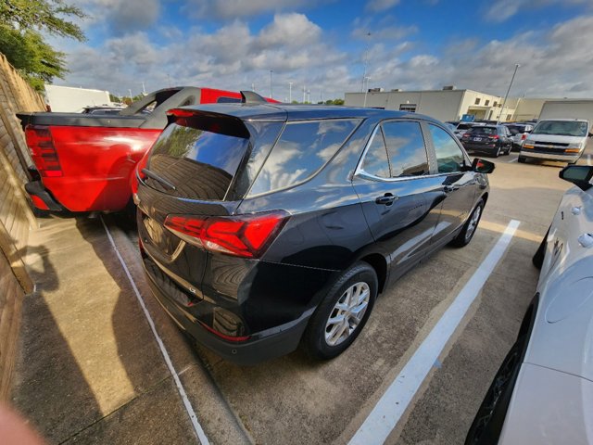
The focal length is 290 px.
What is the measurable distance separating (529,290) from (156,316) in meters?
3.81

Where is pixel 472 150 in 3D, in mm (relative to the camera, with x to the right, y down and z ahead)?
(9106, -3724, 14914)

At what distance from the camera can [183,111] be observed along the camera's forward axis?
6.58ft

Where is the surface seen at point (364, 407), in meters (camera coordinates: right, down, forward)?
(0.43, 1.17, 1.82)

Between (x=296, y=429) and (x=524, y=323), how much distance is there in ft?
5.01

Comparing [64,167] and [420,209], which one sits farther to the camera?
[64,167]

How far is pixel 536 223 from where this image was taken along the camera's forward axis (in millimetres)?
5262

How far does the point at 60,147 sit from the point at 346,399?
11.9 feet

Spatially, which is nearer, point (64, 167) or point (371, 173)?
point (371, 173)

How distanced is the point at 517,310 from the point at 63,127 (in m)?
4.97

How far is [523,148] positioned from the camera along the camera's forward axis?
41.5ft

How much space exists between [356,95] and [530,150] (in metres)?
44.5

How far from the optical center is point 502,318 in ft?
8.77

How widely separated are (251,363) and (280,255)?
2.19 ft

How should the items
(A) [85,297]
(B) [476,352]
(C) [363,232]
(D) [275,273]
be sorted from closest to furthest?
(D) [275,273] < (C) [363,232] < (B) [476,352] < (A) [85,297]

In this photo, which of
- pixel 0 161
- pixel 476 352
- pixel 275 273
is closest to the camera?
pixel 275 273

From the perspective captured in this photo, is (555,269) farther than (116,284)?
No

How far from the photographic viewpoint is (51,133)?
2.99m

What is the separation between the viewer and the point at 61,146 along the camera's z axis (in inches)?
120

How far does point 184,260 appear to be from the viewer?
1.57 meters

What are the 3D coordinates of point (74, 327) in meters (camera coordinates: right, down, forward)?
(-1.80, 0.85, 2.33)

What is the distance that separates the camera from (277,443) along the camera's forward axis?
1.61 m

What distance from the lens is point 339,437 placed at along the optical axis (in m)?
1.65
